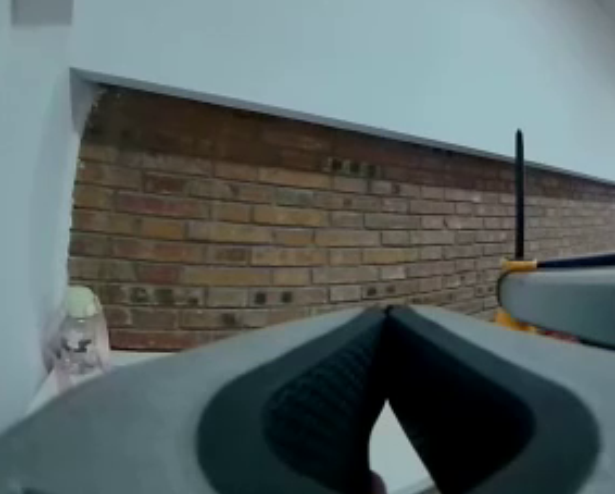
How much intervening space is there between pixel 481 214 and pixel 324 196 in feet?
2.432

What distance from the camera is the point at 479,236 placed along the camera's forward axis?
129.7cm

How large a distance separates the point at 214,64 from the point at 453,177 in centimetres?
98.1

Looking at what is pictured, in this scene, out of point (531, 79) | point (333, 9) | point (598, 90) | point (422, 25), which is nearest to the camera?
point (333, 9)

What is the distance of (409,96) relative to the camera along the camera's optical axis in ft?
3.094

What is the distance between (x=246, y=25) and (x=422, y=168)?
0.794 m

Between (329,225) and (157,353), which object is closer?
(157,353)

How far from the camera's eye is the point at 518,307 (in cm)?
14.8

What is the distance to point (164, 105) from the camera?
0.839 meters

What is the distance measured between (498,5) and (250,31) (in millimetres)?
1241

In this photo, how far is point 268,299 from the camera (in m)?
1.007

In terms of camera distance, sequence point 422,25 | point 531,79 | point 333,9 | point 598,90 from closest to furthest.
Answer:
1. point 333,9
2. point 422,25
3. point 531,79
4. point 598,90

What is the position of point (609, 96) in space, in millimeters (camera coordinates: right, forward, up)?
(2248, 1611, 1010)

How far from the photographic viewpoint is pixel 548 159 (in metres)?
1.277

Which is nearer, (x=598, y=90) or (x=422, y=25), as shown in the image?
(x=422, y=25)

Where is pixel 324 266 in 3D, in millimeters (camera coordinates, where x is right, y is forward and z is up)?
(53, 1058, -62)

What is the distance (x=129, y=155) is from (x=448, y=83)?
105.7 cm

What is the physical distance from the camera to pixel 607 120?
5.208 feet

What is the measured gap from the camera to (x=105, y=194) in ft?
2.710

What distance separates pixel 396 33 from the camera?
90.1 centimetres

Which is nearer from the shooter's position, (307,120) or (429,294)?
(307,120)

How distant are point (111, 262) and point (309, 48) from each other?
30.70 inches

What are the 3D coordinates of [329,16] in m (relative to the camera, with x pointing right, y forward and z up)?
(0.037, 0.813, 0.672)
